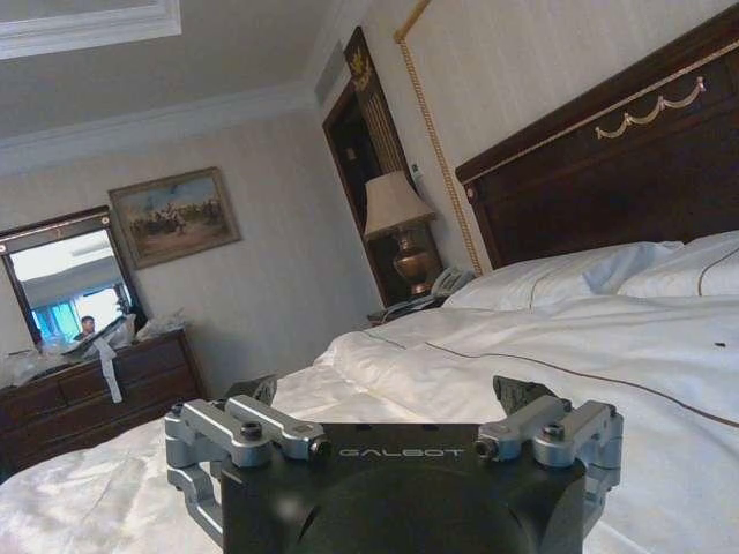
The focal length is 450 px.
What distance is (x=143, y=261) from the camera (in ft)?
11.102

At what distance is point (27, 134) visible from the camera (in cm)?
313.8

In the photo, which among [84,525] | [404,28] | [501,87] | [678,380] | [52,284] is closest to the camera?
[678,380]

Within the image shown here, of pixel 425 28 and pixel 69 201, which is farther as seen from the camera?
pixel 69 201

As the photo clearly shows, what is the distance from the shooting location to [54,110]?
2.960m

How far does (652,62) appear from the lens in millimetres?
1248

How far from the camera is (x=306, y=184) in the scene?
12.602ft

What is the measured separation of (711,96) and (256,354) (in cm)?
319.6

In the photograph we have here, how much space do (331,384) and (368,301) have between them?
2654 mm

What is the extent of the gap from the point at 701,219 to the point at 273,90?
3346 millimetres

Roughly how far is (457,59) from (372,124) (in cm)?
100.9

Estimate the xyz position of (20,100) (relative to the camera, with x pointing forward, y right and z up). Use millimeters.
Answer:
(2735, -2101, 1108)

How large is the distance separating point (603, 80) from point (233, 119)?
296.1 centimetres

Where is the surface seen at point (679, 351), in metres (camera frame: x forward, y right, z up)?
(0.563, 0.396, -0.088)

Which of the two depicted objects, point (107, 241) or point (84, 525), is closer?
point (84, 525)

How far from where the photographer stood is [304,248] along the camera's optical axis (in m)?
3.794

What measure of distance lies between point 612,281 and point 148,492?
1.295 metres

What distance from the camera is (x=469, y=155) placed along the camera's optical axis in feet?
7.281

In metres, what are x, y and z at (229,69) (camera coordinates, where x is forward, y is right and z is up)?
(3.226, -0.969, 1.525)

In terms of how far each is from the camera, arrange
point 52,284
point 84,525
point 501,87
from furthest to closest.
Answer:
point 52,284 > point 501,87 > point 84,525

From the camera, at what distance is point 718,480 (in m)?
0.386

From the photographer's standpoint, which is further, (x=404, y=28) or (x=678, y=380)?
(x=404, y=28)

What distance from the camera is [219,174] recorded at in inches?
142.18
